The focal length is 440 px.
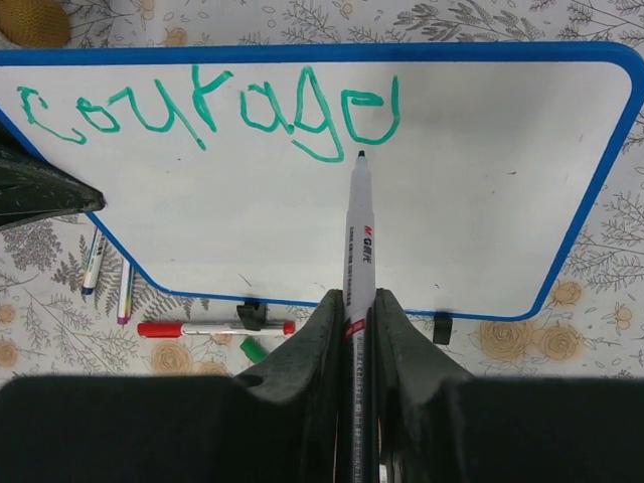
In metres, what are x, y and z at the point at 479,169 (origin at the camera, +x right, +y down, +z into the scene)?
(0.074, -0.034, 0.200)

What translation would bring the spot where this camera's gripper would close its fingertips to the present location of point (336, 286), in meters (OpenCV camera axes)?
(-0.002, 0.013, 0.171)

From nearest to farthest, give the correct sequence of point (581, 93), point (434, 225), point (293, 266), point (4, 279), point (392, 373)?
point (392, 373), point (581, 93), point (434, 225), point (293, 266), point (4, 279)

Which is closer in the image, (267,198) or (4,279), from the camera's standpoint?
(267,198)

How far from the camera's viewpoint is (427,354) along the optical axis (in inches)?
3.49

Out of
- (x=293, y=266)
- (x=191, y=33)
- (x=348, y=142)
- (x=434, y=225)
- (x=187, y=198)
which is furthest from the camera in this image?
(x=191, y=33)

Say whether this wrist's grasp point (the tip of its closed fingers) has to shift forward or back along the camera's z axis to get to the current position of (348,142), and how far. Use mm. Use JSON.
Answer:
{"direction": "forward", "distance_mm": 60}

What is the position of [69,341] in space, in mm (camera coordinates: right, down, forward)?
(-235, 94, 426)

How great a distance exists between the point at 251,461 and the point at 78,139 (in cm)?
24.0

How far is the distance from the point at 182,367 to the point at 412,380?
36.7cm

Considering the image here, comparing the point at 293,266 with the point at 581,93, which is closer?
the point at 581,93

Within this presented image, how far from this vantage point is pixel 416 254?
265 millimetres

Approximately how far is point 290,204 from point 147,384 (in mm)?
222

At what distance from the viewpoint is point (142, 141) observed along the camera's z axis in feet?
0.76

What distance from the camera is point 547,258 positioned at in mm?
232

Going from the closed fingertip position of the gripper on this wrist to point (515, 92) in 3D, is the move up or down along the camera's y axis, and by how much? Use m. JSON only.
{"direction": "up", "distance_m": 0.079}

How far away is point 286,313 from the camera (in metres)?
0.37

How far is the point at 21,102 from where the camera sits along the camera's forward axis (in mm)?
222

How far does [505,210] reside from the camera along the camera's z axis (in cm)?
21.4

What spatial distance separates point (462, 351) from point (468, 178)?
0.18 metres

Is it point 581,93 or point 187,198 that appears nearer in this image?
point 581,93

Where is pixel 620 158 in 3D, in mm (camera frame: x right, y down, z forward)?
(219, -61, 300)

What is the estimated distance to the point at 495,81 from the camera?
16.3 cm

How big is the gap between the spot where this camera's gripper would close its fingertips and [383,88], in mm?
90

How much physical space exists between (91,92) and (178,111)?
0.130 feet

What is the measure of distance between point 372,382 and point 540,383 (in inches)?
2.97

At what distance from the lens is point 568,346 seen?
320mm
